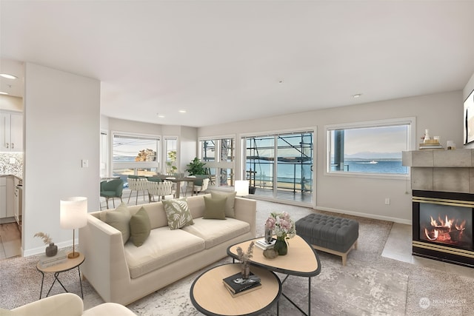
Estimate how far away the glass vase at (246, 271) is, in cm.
169.8
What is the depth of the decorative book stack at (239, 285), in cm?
164.9
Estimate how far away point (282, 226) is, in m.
2.049
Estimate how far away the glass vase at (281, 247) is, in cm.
205.5
